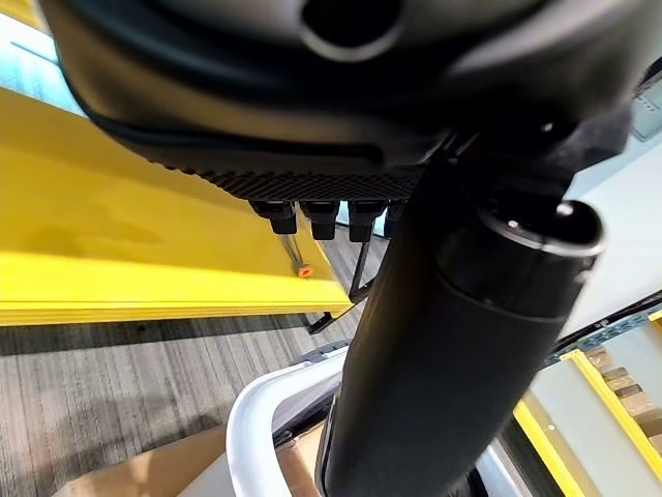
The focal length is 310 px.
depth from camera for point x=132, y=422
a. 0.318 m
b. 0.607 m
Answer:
b
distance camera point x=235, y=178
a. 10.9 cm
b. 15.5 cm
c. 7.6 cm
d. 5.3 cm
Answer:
c
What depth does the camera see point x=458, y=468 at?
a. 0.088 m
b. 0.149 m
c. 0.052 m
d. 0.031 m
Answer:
a
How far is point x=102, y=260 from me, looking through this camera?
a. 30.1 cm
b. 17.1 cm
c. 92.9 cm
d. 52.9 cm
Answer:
d
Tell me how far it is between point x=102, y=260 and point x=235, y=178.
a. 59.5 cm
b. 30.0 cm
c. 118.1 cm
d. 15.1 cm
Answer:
a
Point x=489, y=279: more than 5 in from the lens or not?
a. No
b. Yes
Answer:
a
